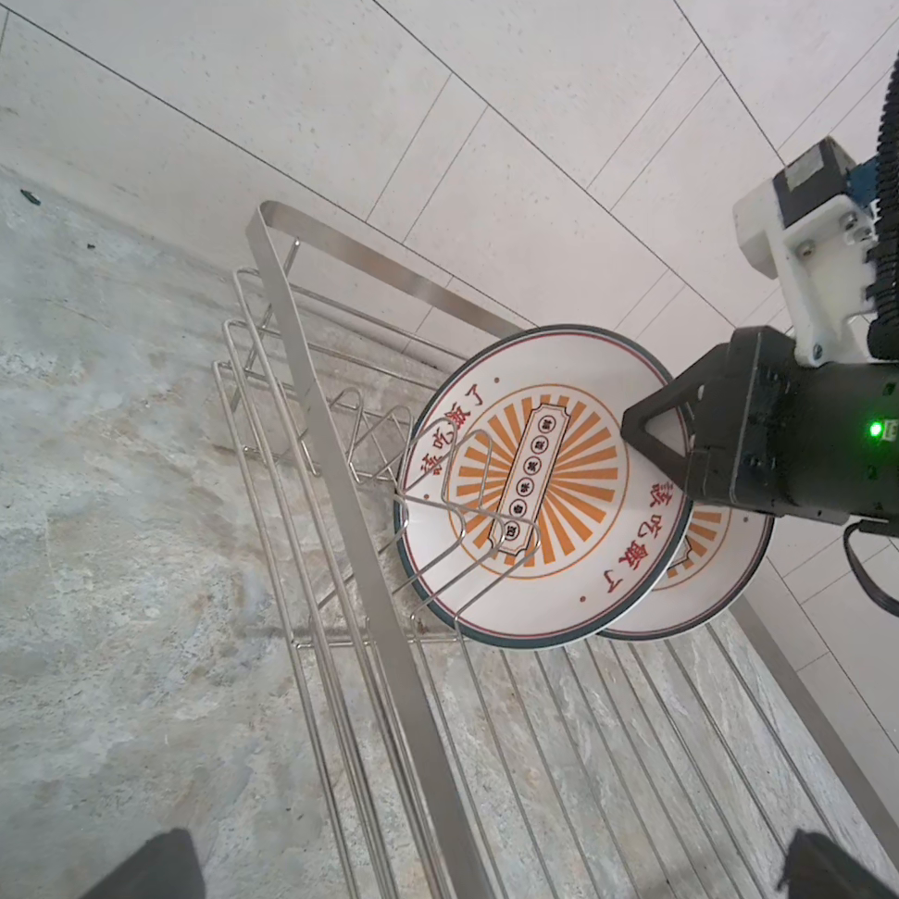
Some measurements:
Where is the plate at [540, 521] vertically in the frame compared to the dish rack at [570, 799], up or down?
Up
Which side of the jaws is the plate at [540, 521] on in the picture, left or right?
Right
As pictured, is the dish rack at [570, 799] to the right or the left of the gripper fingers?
Right
